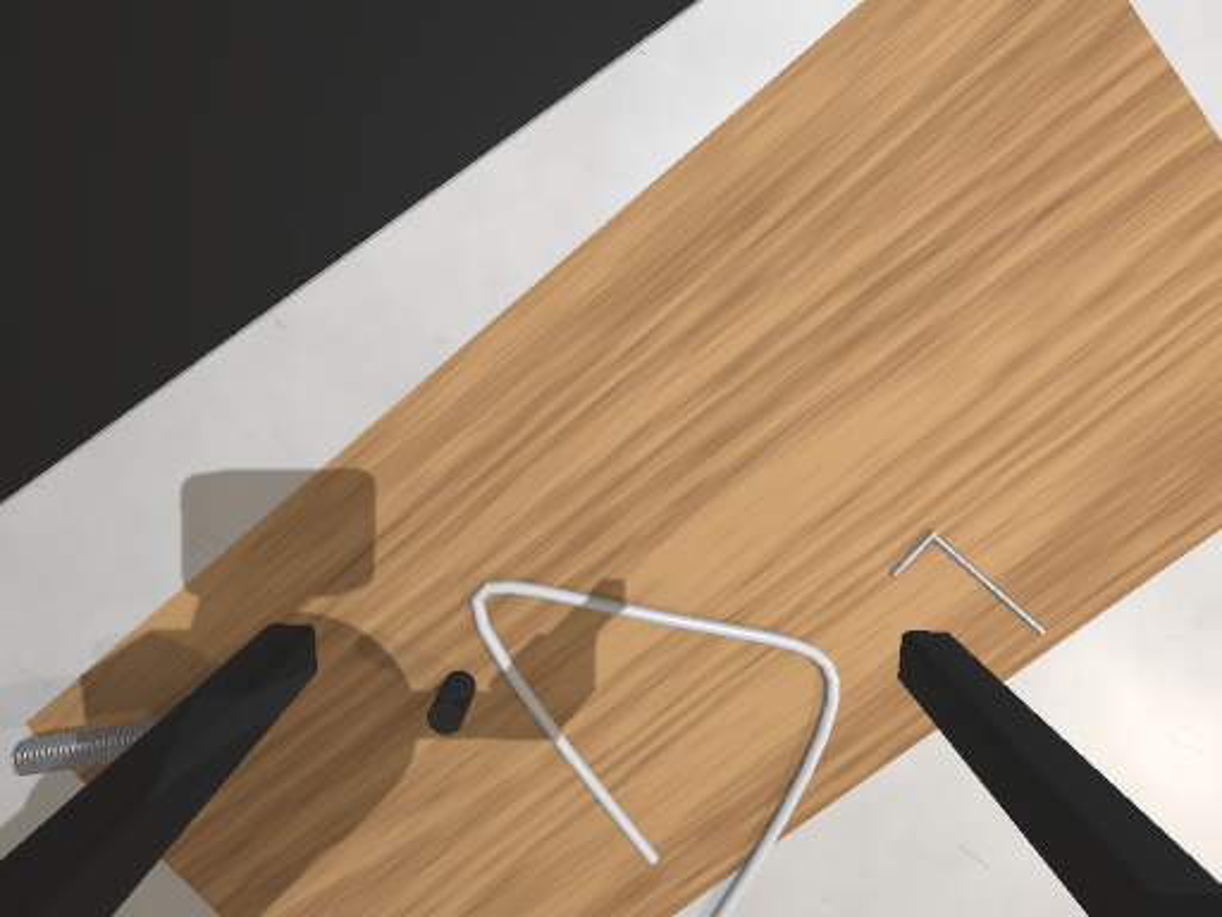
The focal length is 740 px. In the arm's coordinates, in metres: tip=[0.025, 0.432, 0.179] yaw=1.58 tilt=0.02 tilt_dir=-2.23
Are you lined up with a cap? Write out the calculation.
Cap: at (452, 703)
Where the gripper would land: (617, 462)
Error right in the picture ≈ -0.067 m
Error up in the picture ≈ -0.098 m
Picture right, in the arm's axes = (cos(yaw), sin(yaw)) = (cos(1.58), sin(1.58)) = (-0.009, 1.000)
Picture up, in the arm's axes = (-sin(yaw), cos(yaw)) = (-1.000, -0.009)
Move = error right * picture right + error up * picture up = -0.067 * (-0.009, 1.000) + (-0.098) * (-1.000, -0.009) = (0.099, -0.066) m
Goal = tip + move = (0.025, 0.432) + (0.099, -0.066) = (0.124, 0.366) m
Distance to move = sqrt(0.099^2 + (-0.066)^2) = 0.119 m
Lined up (within 0.02 m)? 0.119 >= 0.02, so no
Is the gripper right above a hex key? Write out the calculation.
Hex key: at (974, 571)
Where the gripper would land: (617, 462)
Error right in the picture ≈ 0.157 m
Error up in the picture ≈ -0.045 m
Picture right, in the arm's axes = (cos(yaw), sin(yaw)) = (cos(1.58), sin(1.58)) = (-0.009, 1.000)
Picture up, in the arm's axes = (-sin(yaw), cos(yaw)) = (-1.000, -0.009)
Move = error right * picture right + error up * picture up = 0.157 * (-0.009, 1.000) + (-0.045) * (-1.000, -0.009) = (0.044, 0.157) m
Goal = tip + move = (0.025, 0.432) + (0.044, 0.157) = (0.069, 0.589) m
Distance to move = sqrt(0.044^2 + 0.157^2) = 0.163 m
Lined up (within 0.02 m)? 0.163 >= 0.02, so no
